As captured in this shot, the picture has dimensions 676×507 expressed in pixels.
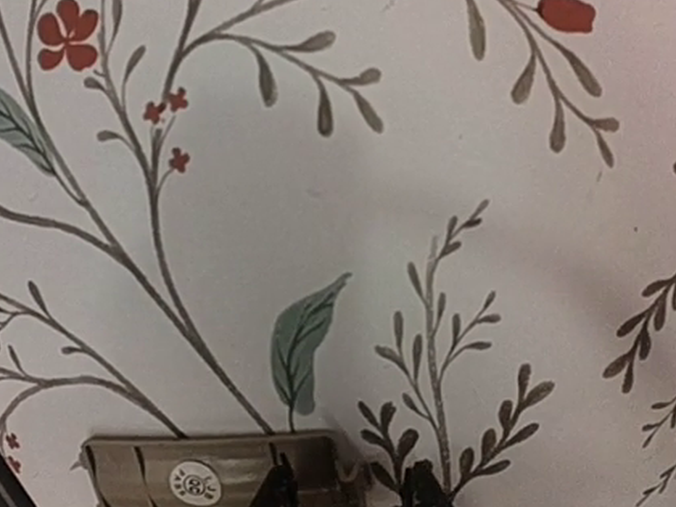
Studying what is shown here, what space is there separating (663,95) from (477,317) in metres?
0.055

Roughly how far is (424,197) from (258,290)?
34mm

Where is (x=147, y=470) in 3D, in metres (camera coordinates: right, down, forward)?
(-0.040, 0.047, 0.106)

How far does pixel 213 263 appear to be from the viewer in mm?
99

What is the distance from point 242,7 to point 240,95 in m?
0.017

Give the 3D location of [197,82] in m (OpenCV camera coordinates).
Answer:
(-0.026, -0.031, 0.094)

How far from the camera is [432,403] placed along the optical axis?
0.330 ft

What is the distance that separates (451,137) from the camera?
93 millimetres

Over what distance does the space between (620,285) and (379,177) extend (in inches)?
1.98

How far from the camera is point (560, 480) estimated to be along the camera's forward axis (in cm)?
10.2

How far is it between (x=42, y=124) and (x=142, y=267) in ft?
0.118

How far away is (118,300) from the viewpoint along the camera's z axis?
10.2cm

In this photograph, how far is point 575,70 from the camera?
89 mm

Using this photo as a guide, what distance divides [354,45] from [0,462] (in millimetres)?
133

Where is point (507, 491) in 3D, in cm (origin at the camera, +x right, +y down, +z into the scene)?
(3.5, 5.0, 10.3)

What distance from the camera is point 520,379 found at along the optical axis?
9.9 centimetres

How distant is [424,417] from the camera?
101 millimetres

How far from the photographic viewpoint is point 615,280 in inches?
3.72
